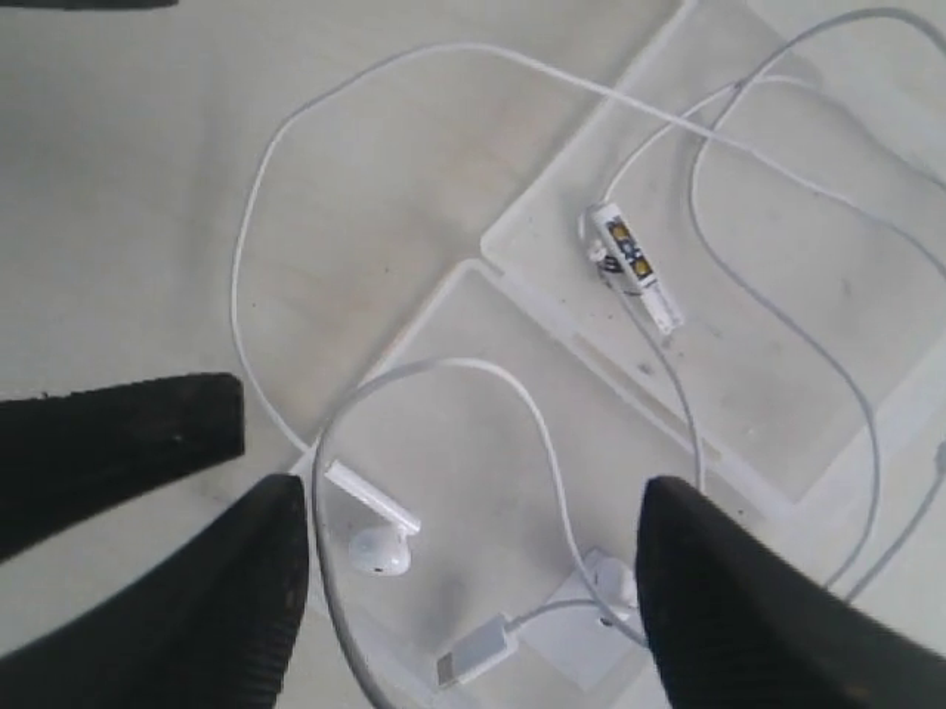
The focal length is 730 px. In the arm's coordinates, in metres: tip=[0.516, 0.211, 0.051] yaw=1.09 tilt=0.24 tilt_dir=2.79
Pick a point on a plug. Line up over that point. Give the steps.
Plug: pixel (476, 646)
Spot straight below the gripper: (480, 425)
Gap right in the picture ~ 0.000 m
Gap up in the picture ~ -0.054 m
Picture right, in the arm's axes = (cos(yaw), sin(yaw)) = (cos(1.09), sin(1.09)) = (0.462, 0.887)
Picture up, in the arm's axes = (-sin(yaw), cos(yaw)) = (-0.887, 0.462)
Move = gap right * picture right + gap up * picture up = 0.000 * (0.462, 0.887) + (-0.054) * (-0.887, 0.462) = (0.048, -0.025) m
New position = tip + move = (0.516, 0.211) + (0.048, -0.025) = (0.564, 0.186) m
Distance to move = sqrt(0.048**2 + (-0.025)**2) = 0.054 m
Lined up before the move (within 0.02 m)? 0.054 >= 0.02, so no
